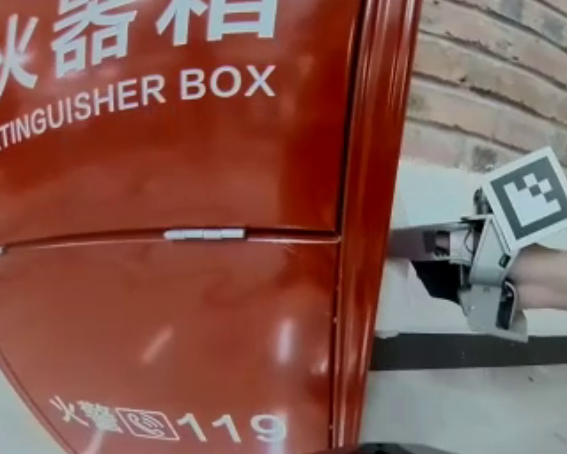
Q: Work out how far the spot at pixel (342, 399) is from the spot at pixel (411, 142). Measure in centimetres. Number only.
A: 34.2
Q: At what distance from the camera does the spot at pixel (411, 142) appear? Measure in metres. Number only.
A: 0.354
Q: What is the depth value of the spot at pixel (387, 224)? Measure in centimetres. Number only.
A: 11.4
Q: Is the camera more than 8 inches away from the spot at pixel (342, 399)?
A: no
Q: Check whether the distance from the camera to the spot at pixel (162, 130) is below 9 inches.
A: yes
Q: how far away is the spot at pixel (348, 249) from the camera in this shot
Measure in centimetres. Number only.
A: 11.9
